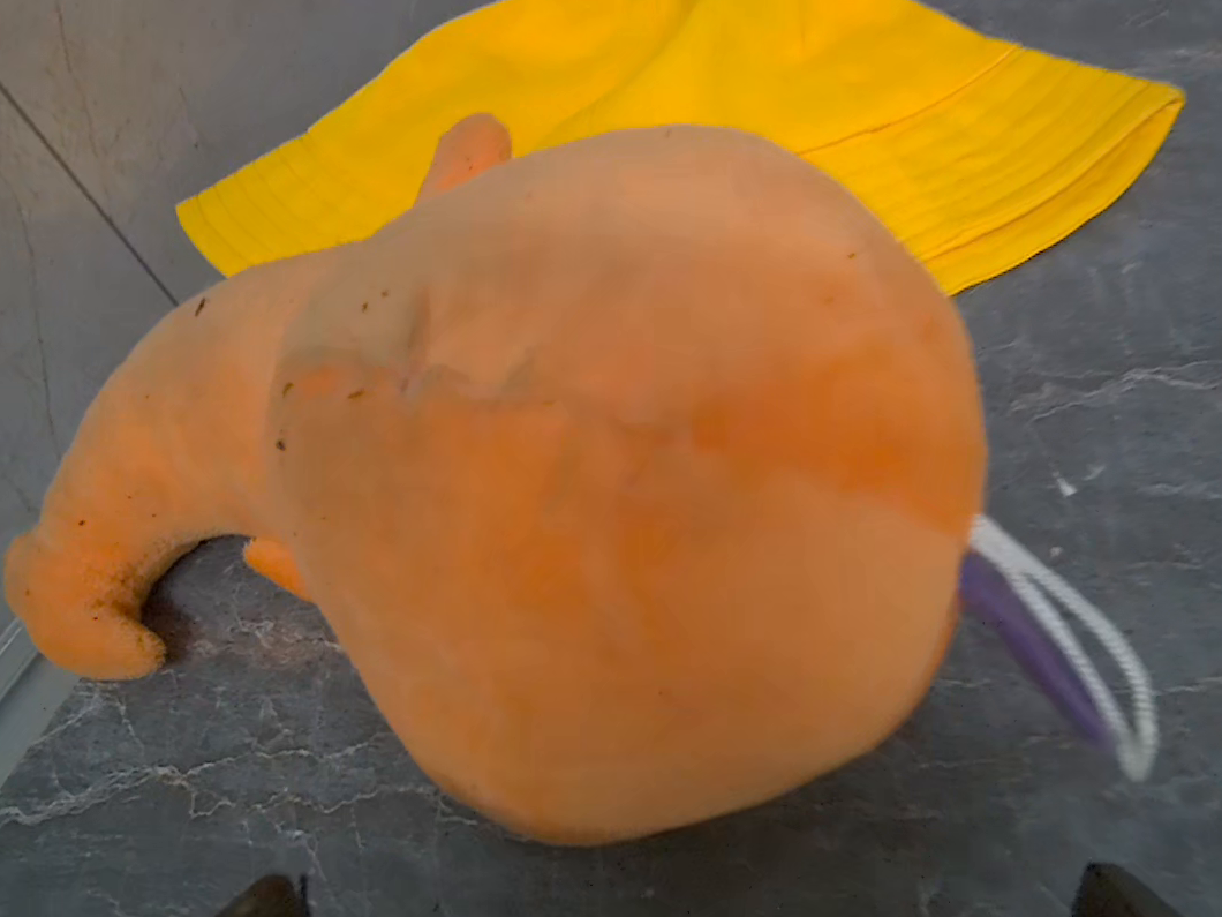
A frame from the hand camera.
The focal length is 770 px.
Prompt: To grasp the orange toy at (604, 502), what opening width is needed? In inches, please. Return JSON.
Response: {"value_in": 3.8}

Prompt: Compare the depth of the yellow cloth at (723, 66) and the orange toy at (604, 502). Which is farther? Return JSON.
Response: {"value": "yellow cloth"}

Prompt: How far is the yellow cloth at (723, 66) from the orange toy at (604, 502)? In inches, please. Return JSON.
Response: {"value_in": 7.6}

